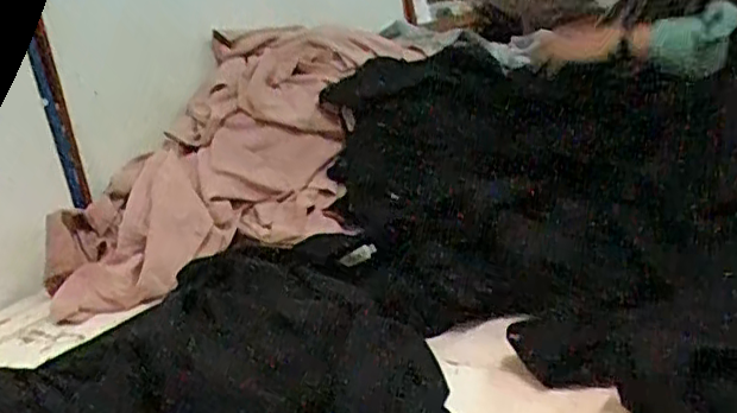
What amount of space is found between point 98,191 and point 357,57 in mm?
584

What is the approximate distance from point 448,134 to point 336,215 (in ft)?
1.48

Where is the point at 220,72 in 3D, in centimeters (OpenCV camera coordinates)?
(-31.6, -28.5, 151.1)

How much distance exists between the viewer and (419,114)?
1.64 m

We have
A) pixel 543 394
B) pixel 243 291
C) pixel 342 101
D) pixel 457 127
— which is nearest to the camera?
pixel 543 394

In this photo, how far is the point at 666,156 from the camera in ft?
2.25

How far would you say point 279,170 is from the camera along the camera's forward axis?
134.9 cm

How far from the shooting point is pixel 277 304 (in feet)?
2.76

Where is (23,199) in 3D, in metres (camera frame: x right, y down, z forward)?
(-0.587, -0.011, 1.204)

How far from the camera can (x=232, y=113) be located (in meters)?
1.40

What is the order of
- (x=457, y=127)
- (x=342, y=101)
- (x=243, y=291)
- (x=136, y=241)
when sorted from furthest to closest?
(x=457, y=127)
(x=342, y=101)
(x=136, y=241)
(x=243, y=291)

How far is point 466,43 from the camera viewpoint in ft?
5.54

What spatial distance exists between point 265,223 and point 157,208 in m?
0.19

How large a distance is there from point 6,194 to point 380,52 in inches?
30.25

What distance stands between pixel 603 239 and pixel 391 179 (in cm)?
74.7

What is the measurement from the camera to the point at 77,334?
104.8 centimetres

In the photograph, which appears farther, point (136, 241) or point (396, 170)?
point (396, 170)

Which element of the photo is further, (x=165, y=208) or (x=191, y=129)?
(x=191, y=129)

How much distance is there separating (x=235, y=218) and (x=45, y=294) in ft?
1.13

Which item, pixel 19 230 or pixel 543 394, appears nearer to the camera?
pixel 543 394

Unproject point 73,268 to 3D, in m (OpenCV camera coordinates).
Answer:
(-0.491, 0.104, 1.178)

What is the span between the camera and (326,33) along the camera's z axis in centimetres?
144.1

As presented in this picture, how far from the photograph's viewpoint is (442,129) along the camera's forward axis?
168.3 cm
